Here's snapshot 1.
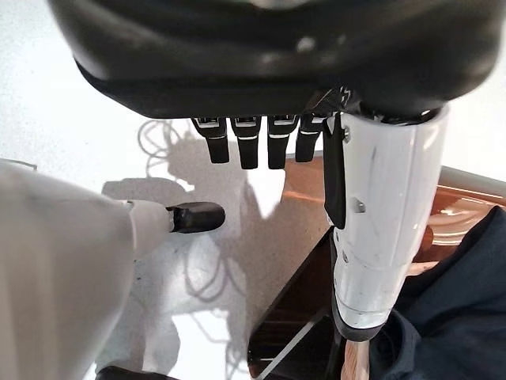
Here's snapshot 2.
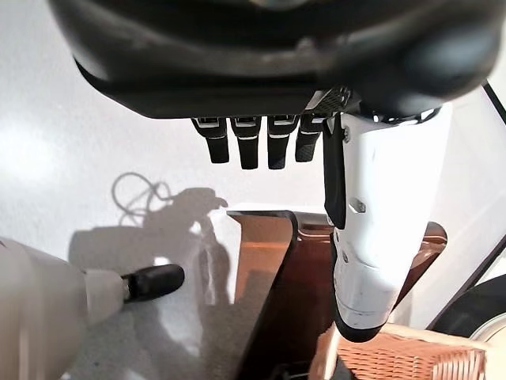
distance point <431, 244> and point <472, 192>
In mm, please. 873 millimeters
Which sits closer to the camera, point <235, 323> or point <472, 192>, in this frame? Point <235, 323>
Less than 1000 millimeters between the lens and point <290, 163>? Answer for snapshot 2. Yes
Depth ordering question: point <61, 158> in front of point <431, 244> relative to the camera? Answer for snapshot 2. No
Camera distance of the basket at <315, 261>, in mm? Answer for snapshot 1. 330 millimeters
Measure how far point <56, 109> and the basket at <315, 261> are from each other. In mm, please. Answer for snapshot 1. 546 millimeters
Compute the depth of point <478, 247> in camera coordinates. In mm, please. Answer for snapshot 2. 952 millimeters
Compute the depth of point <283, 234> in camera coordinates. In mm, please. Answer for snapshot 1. 567 millimeters
